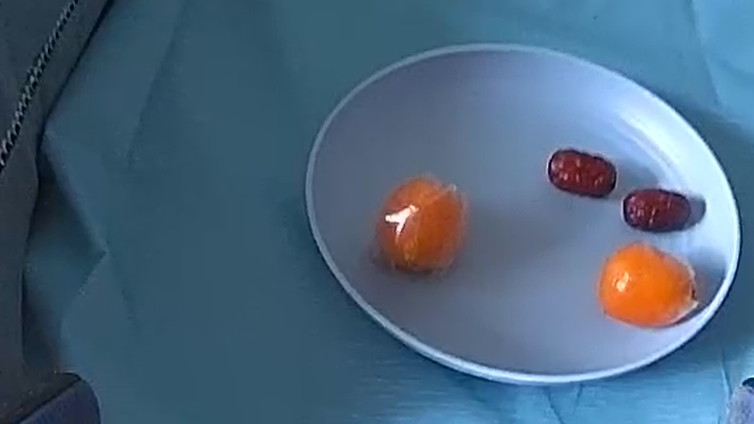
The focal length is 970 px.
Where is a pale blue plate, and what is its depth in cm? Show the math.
Position in the image: (480, 120)
Edge pixels: (308, 161), (735, 268)
Size in the image = √((735 - 308)² + (268 - 161)²) = 440 px
Physical size ≈ 19.6 cm
Depth = focal length × physical size / size in the image = 970 × 19.6 / 440 = 43.2 cm
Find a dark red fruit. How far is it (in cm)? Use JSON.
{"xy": [580, 172], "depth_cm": 44.7}
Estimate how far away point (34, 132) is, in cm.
42.8
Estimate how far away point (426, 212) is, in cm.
40.1
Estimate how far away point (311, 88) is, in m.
0.494
